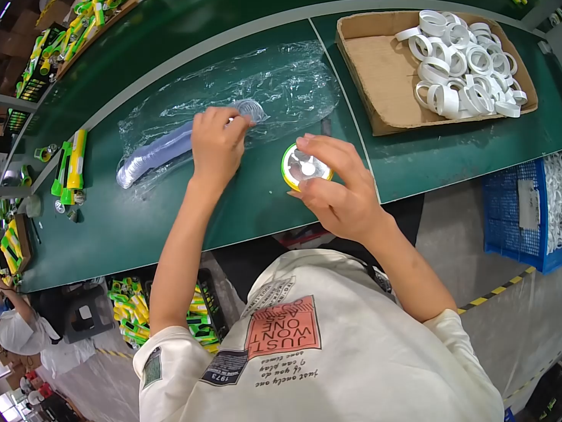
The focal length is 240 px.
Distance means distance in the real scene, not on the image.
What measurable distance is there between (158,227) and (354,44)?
20.71 inches

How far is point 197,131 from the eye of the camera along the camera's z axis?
0.987ft

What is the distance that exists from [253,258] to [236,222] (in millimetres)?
182

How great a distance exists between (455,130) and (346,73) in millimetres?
226

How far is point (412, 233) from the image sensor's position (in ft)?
1.735

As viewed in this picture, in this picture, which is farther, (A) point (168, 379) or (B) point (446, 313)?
(B) point (446, 313)

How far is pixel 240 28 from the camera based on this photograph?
0.379 metres

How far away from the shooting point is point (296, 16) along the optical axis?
35.9 cm

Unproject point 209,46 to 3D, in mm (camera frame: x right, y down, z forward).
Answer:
(-150, -347, 391)

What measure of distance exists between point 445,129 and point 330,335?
39.0 centimetres

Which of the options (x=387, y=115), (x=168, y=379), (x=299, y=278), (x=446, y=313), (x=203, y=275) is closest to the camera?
(x=168, y=379)

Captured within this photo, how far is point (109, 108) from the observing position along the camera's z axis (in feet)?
1.461

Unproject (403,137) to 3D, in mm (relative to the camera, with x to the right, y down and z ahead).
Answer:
(207, -127, 347)

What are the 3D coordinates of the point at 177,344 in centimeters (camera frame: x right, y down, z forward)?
(-13.9, 17.7, 25.5)

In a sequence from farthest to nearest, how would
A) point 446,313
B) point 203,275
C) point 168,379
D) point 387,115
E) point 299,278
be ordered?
point 203,275 > point 299,278 > point 387,115 > point 446,313 > point 168,379

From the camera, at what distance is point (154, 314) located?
0.311 meters

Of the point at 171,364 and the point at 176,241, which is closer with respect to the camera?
the point at 171,364

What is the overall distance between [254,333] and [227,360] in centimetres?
5.6

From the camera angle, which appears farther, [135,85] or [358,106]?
[135,85]

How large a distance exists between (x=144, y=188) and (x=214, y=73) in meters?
0.277

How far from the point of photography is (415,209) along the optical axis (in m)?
0.518

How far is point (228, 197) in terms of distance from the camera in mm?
413

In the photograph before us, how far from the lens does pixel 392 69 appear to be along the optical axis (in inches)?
13.08
